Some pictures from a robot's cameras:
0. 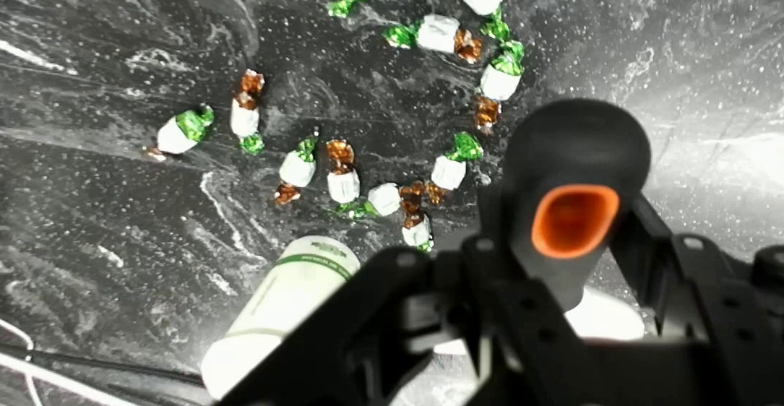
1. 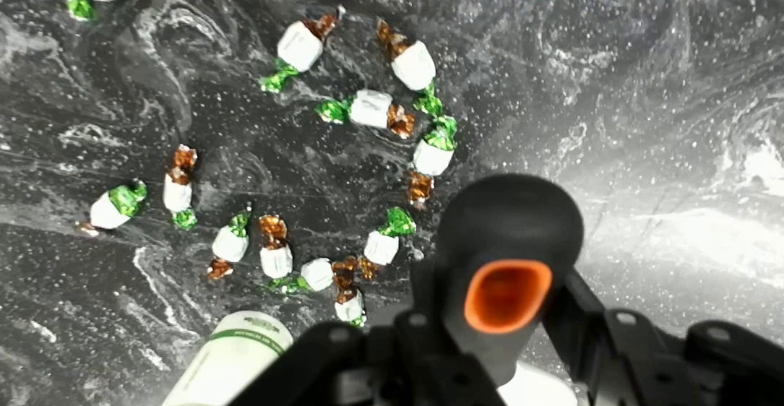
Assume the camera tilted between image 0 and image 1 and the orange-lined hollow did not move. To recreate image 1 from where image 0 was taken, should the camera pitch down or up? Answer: Up
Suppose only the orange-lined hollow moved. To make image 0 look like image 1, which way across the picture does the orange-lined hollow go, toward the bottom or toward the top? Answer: Toward the bottom
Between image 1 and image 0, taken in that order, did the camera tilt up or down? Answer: Down
